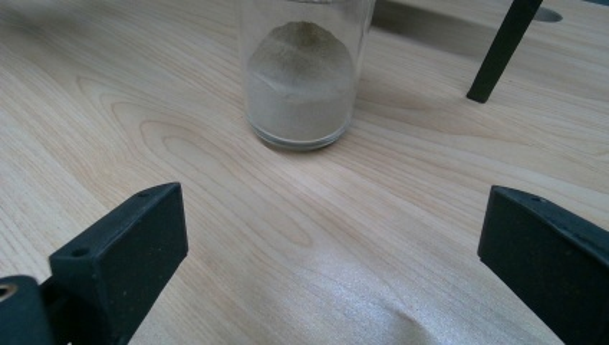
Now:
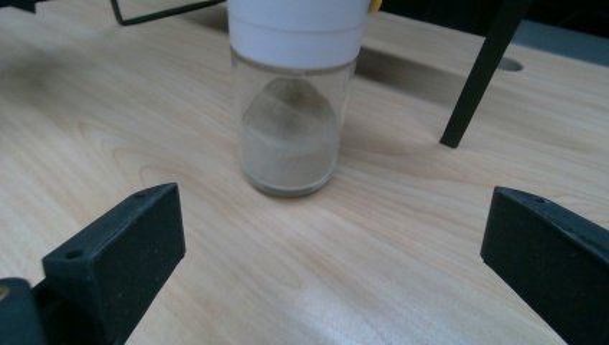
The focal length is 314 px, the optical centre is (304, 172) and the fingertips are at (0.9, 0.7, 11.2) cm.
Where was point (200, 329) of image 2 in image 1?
[202, 288]
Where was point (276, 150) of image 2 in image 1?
[285, 97]
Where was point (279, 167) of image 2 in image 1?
[288, 117]
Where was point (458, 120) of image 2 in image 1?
[488, 74]
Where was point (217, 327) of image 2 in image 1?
[221, 285]
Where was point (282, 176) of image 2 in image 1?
[292, 127]
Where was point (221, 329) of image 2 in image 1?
[225, 288]
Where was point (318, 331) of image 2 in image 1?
[330, 291]
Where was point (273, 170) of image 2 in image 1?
[282, 120]
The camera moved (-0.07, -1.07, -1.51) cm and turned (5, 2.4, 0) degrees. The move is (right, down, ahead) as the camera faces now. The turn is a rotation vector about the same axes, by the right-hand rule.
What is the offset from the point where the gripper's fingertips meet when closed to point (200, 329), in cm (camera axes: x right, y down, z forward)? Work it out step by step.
Same point in image 1: (202, 288)
Lens distortion: small
With the camera's turn undone = (202, 288) rotated by (-5, -2.4, 0) degrees = (183, 322)
Disparity in x = 183 - 200 = -17 px
Pixels from centre = 183 - 304 = -121 px
Depth = (focal length * move right - pixels from centre * move ahead) / disparity = (314 * (-0.07) - (-121) * (-1.51)) / (-17) = (-21.98 - 182.71) / (-17) = -204.69 / (-17) = 12.0 cm
Right of the camera = (x - centre x) * depth / focal length = (200 - 304) * 12.0 / 314 = -4.0 cm
Down from the camera = (y - centre y) * depth / focal length = (329 - 172) * 12.0 / 314 = 6.0 cm
From the fingertips = (right, down, depth) - fingertips = (-4.0, 6.0, 12.0) - (0.9, 0.7, 11.2) = (-4.9, 5.3, 0.8) cm
Between the fingers? no
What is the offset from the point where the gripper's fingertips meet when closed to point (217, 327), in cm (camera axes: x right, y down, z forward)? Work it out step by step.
Same point in image 1: (221, 285)
Lens distortion: small
With the camera's turn undone = (221, 285) rotated by (-5, -2.4, 0) degrees = (203, 319)
Disparity in x = 203 - 217 = -14 px
Pixels from centre = 203 - 304 = -101 px
Depth = (focal length * move right - pixels from centre * move ahead) / disparity = (314 * (-0.07) - (-101) * (-1.51)) / (-14) = (-21.98 - 152.51) / (-14) = -174.49 / (-14) = 12.5 cm
Right of the camera = (x - centre x) * depth / focal length = (217 - 304) * 12.5 / 314 = -3.5 cm
Down from the camera = (y - centre y) * depth / focal length = (327 - 172) * 12.5 / 314 = 6.2 cm
From the fingertips = (right, down, depth) - fingertips = (-3.5, 6.2, 12.5) - (0.9, 0.7, 11.2) = (-4.4, 5.5, 1.3) cm
Between the fingers? no
